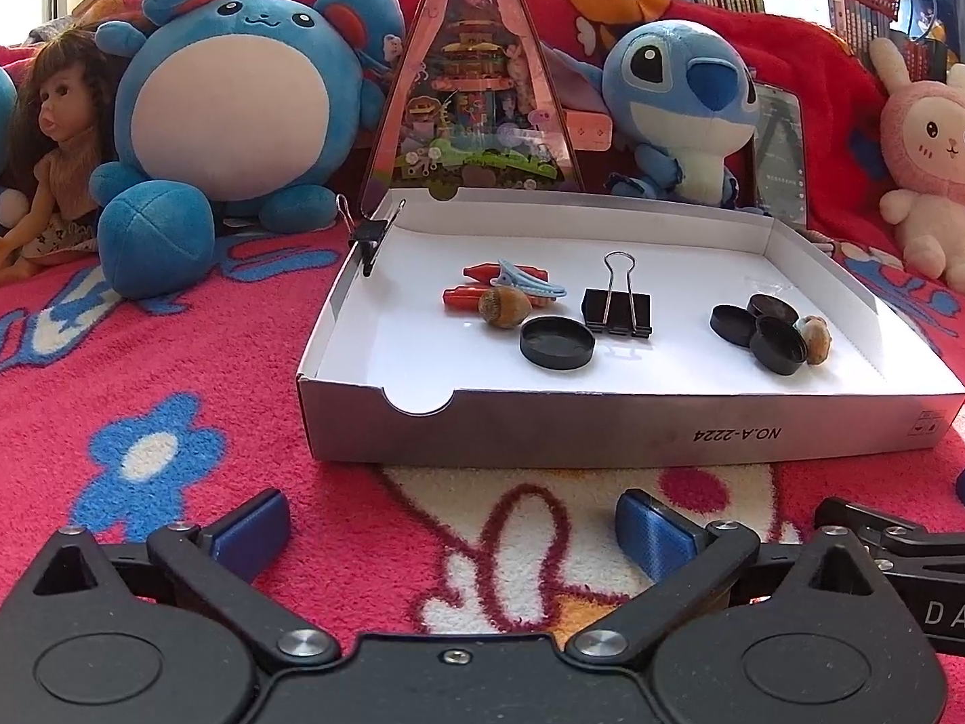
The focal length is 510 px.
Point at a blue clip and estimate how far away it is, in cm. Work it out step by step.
Location: (517, 278)
Endpoints: (500, 272), (563, 296)
Apparent size = √((563 - 500)² + (296 - 272)²) = 67 px
True size ≈ 3.4 cm
Distance from the camera = focal length · true size / apparent size = 510 · 3.4 / 67 = 25.9 cm
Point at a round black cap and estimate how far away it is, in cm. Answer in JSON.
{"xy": [554, 342], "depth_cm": 22.5}
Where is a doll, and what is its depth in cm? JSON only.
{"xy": [61, 122], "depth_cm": 28.4}
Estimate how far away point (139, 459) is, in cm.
16.2
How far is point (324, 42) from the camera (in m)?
0.309
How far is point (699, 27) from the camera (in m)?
0.307
